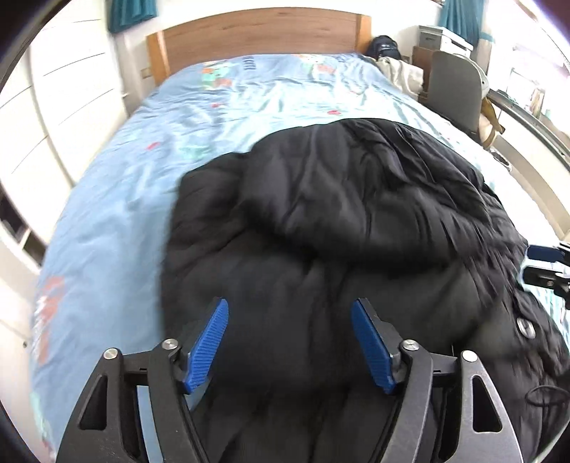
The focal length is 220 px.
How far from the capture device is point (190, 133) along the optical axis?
1.657 ft

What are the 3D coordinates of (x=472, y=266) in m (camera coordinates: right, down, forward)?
(0.161, 0.021, 0.140)

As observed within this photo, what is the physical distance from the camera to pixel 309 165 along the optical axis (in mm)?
221

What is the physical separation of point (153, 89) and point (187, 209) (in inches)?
63.66

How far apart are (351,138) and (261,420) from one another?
0.307m

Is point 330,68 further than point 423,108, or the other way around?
point 330,68

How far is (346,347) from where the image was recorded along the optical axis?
14.2 centimetres

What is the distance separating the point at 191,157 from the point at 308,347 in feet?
1.430

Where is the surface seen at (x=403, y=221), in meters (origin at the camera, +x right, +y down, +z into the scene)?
(0.090, -0.016, 0.154)

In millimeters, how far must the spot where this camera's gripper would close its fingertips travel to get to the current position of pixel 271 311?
43

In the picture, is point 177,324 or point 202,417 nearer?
point 202,417

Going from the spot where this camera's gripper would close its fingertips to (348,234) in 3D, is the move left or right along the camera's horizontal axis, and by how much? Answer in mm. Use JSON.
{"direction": "right", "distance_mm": 47}

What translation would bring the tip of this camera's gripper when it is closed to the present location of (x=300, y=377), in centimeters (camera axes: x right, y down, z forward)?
(0.9, 6.6, 1.0)

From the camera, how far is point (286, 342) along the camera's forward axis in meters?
0.152

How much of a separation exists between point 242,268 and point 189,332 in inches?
4.70

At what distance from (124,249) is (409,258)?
38.4cm

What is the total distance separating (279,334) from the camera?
156 millimetres

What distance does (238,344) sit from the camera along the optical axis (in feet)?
0.514

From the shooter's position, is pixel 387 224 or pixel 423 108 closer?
pixel 387 224

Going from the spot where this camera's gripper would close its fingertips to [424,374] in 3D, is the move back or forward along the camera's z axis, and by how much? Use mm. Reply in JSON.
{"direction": "back", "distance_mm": 80}

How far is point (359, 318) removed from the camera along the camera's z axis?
0.097 meters

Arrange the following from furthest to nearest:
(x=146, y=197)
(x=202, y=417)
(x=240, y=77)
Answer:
(x=240, y=77) → (x=146, y=197) → (x=202, y=417)

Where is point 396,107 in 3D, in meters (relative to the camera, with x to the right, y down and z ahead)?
(0.398, -0.495, 0.621)

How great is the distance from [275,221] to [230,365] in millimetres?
129

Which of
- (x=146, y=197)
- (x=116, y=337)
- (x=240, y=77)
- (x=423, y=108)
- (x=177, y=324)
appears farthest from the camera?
(x=240, y=77)

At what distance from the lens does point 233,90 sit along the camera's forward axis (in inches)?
30.16

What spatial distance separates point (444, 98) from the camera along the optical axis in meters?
0.839
